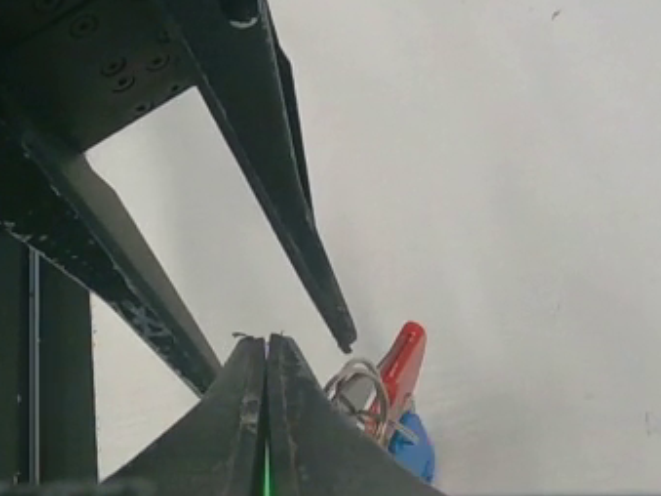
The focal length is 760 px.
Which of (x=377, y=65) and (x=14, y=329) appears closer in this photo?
(x=14, y=329)

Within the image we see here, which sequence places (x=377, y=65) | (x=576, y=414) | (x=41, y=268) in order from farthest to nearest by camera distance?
(x=377, y=65) → (x=41, y=268) → (x=576, y=414)

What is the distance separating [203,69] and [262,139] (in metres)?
0.019

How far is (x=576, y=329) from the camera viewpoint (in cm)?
32.7

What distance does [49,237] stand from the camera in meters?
0.142

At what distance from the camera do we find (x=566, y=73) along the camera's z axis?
1.310 ft

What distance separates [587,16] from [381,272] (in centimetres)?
18.5

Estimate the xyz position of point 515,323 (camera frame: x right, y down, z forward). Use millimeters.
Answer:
(79, 32, 332)

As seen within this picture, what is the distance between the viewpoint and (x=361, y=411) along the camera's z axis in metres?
0.182

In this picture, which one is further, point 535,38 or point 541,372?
point 535,38

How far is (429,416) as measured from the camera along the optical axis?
317 millimetres

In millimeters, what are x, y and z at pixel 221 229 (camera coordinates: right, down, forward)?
(-56, -9, 384)

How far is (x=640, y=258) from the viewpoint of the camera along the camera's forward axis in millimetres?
339

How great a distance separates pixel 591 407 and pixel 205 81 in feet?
0.758

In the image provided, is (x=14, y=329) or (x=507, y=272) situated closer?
(x=507, y=272)

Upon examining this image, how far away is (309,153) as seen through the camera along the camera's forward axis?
0.400m

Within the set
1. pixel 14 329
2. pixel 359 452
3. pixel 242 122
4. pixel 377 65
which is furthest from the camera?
pixel 377 65

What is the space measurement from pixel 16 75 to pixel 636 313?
0.270 metres

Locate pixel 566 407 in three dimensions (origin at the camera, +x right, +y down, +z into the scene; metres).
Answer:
(0.094, 0.064, 0.310)

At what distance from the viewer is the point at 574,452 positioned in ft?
0.987

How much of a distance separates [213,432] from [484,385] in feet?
0.788

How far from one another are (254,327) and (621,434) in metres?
0.160

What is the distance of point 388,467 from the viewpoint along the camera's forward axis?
8.6 centimetres
